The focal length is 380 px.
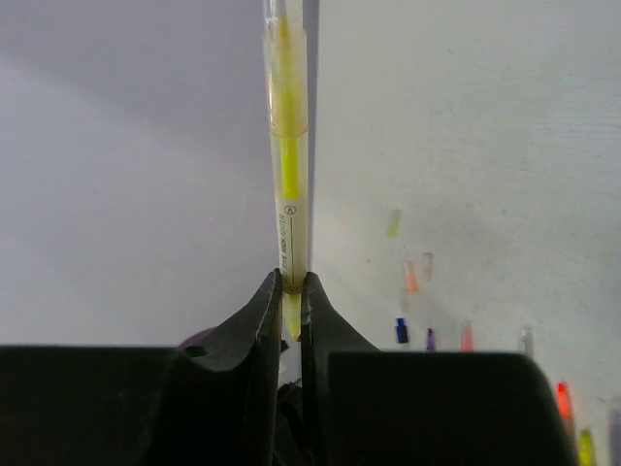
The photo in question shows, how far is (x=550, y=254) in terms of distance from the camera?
1.012 ft

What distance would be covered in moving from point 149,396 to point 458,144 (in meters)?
0.41

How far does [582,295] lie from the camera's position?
0.937 feet

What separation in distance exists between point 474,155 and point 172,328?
0.73 metres

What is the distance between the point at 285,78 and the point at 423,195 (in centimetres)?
39.1

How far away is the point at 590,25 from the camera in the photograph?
10.48 inches

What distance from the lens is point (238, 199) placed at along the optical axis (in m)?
0.81

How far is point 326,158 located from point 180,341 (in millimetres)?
523

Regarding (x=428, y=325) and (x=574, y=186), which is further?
(x=428, y=325)

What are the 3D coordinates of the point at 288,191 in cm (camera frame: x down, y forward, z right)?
(-1.4, 11.3, -0.7)

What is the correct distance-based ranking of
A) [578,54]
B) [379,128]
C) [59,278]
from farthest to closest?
[59,278] → [379,128] → [578,54]

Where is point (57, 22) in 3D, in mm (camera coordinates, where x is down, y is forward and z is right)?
(-353, 615, -414)

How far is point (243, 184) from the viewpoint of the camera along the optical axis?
805 mm

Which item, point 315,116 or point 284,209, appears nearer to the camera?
point 284,209

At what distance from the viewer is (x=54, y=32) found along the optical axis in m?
0.62

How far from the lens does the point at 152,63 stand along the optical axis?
67.9cm

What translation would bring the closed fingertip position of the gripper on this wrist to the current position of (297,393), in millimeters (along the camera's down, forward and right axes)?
(122, 189, -6)

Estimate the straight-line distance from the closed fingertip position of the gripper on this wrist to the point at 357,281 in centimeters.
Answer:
51.0

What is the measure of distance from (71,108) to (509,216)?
2.322ft

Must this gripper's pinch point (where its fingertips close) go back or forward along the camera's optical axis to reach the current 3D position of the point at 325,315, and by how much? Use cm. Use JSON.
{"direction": "back", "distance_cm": 4.9}

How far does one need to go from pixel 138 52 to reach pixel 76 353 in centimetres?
77.1

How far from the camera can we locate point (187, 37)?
2.250ft

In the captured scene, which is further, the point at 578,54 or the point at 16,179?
the point at 16,179

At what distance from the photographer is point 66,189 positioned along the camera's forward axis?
692 millimetres

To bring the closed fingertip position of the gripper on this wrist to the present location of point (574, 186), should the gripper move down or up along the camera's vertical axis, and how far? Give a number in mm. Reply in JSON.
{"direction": "up", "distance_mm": 56}

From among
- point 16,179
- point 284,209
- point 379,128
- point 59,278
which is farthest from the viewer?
point 59,278

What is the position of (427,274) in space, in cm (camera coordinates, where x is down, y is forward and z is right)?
(4.3, 46.3, 14.2)
